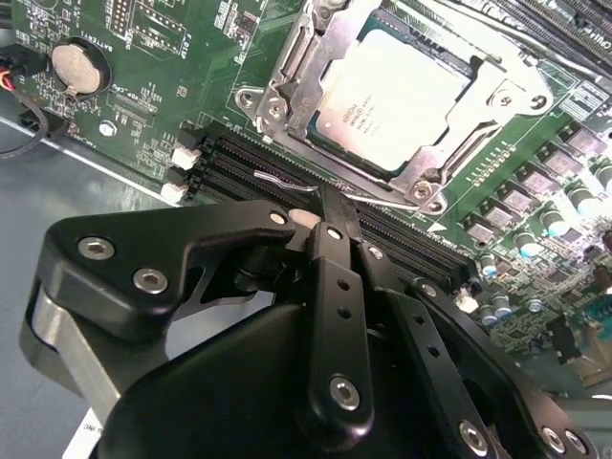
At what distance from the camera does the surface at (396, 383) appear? About 8.0 centimeters from the camera.
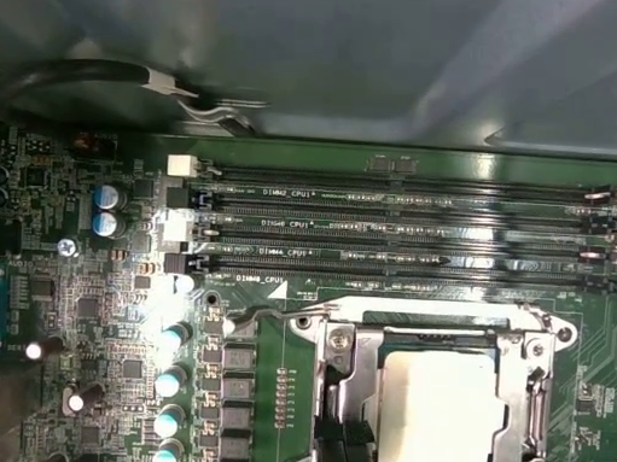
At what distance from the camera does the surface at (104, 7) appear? About 9.0 centimeters from the camera.
